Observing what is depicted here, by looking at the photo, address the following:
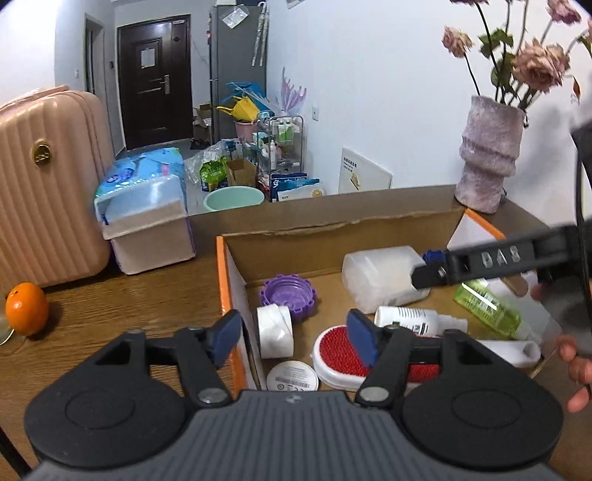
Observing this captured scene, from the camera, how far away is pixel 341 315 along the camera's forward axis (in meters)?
0.270

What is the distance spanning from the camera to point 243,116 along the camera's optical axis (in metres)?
2.245

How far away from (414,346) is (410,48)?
1130mm

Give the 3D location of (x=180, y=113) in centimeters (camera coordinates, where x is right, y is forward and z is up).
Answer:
(-182.7, 376.5, 212.0)

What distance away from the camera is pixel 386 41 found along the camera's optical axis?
0.886 m

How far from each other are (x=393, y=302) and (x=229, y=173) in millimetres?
2132

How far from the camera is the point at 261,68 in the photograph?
235.9cm

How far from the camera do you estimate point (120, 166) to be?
10.99 inches

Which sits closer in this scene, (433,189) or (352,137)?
(433,189)

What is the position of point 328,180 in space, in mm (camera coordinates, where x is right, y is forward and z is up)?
(205, 1666, 406)

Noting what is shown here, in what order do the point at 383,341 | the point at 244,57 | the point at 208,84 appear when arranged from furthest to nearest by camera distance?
1. the point at 208,84
2. the point at 244,57
3. the point at 383,341

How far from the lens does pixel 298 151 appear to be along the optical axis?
1.941 m

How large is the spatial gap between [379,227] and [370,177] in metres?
1.005

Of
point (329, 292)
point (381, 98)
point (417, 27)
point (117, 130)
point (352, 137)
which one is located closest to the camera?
point (329, 292)

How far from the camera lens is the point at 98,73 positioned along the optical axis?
2.357m

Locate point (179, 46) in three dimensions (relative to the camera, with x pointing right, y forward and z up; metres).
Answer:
(-1.764, 3.112, 3.047)

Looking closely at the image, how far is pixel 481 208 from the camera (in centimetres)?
48.6

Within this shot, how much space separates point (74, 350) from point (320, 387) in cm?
24.9

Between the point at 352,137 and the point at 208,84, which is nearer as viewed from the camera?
the point at 352,137

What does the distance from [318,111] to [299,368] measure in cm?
169.3

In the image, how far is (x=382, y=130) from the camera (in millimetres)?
1092

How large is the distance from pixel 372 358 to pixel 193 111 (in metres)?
4.654

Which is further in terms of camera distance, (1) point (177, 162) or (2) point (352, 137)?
(2) point (352, 137)
